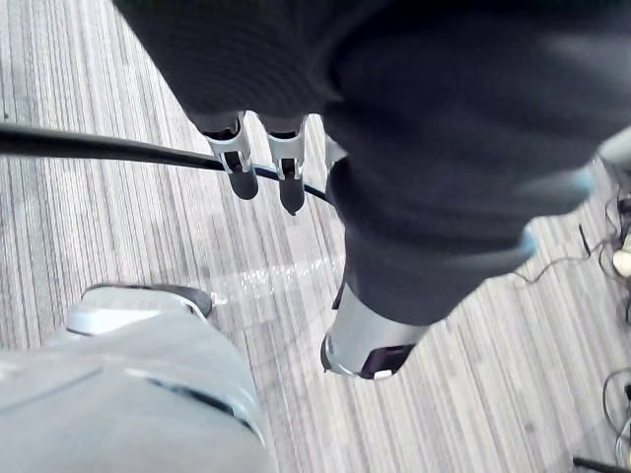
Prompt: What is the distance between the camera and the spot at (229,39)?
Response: About 6.6 centimetres

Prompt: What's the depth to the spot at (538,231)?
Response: About 100.1 centimetres

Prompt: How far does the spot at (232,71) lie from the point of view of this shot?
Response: About 7.5 centimetres

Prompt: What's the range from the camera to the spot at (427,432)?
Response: About 71.0 centimetres

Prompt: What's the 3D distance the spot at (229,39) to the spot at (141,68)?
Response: About 66.5 centimetres

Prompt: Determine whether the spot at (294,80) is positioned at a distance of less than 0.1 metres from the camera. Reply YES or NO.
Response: YES

